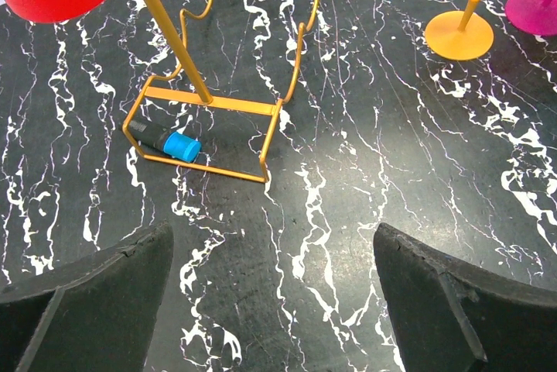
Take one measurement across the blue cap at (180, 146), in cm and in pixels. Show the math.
True size ≈ 3.7 cm
Opposite edges: (166, 141), (198, 154)
Size in pixels = √((198 - 166)² + (154 - 141)²) = 35 px
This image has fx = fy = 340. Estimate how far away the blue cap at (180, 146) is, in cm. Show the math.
Distance = focal length · true size / size in pixels = 340 · 3.7 / 35 = 35.9 cm
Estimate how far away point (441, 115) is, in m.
0.35
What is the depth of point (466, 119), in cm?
34.5
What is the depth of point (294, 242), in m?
0.32
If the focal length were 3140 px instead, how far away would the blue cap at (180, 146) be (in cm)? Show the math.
Distance = focal length · true size / size in pixels = 3140 · 3.7 / 35 = 331.9 cm
